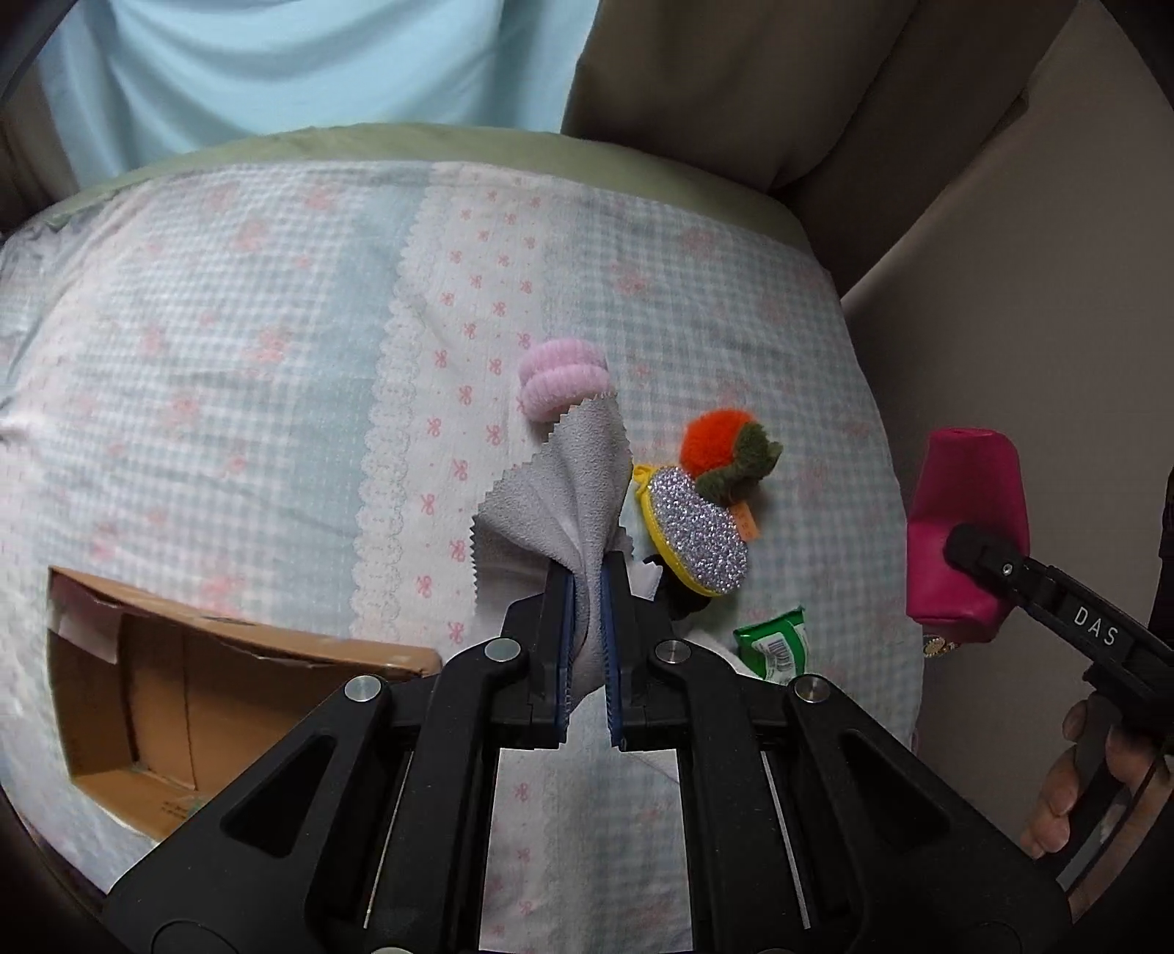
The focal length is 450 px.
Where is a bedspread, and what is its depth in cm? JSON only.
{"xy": [221, 368], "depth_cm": 30.6}
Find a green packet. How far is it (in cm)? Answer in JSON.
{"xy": [775, 646], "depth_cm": 30.0}
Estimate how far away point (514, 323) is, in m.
0.389
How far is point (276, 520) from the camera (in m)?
0.286
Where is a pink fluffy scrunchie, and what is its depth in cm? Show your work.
Location: (562, 379)
Edges: (519, 395), (602, 354)
Size in the image = sqrt((602 - 519)^2 + (395 - 354)^2) = 93 px
True size ≈ 7.1 cm
Depth = focal length * true size / size in the image = 450 * 7.1 / 93 = 34.4 cm
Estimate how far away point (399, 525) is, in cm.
31.2
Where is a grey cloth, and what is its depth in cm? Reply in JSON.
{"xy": [566, 492], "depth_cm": 11.8}
